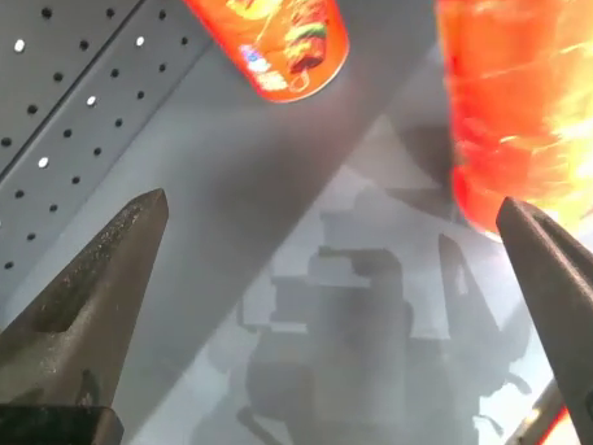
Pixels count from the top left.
Query: is the spot at (x=77, y=44) more distant from the lens than the spot at (x=562, y=360)
Return a boolean.
Result: true
Query: Is the spot at (x=436, y=179) or is the spot at (x=92, y=157) the farther one from the camera?
Result: spot at (x=92, y=157)
Query: Does the spot at (x=265, y=180) lie beyond 4.1 in of the camera? Return a boolean.
Result: true
Query: how about the spot at (x=30, y=241), is it farther than 5 in from the camera
Return a boolean.
Result: true
Query: Tell me how far into the scene the spot at (x=249, y=279) sits, measured from the camera. (Unit: inches) Number only.
Result: 9.3
